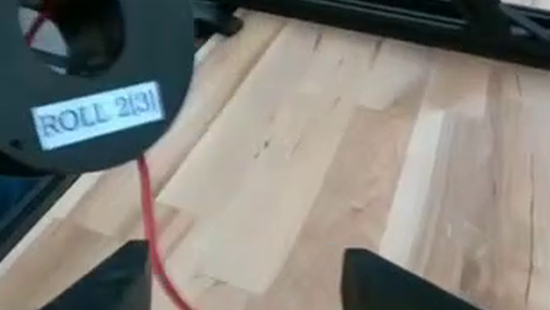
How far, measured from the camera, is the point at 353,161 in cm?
38.9

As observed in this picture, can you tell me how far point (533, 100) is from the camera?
1.528ft

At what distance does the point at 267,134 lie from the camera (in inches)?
15.87

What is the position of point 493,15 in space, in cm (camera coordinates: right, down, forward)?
(17.4, -11.2, 49.5)

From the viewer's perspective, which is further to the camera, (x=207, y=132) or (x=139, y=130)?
(x=207, y=132)

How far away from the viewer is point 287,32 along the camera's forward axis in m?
0.520

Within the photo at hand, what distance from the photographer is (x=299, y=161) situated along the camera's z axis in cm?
38.4

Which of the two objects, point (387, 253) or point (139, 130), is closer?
point (139, 130)

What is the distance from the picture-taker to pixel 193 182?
1.174 feet

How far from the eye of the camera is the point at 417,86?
18.38 inches

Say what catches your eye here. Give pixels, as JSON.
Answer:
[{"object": "small black reel", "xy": [43, 16]}]

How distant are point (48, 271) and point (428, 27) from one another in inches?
14.68

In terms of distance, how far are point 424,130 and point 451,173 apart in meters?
0.046

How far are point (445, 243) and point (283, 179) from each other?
0.330 ft

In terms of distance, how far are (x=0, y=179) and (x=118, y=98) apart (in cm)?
40.5

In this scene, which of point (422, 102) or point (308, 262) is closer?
point (308, 262)

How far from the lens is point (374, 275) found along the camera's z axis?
0.308 ft

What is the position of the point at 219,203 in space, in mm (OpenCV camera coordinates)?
(-34, 29, 345)
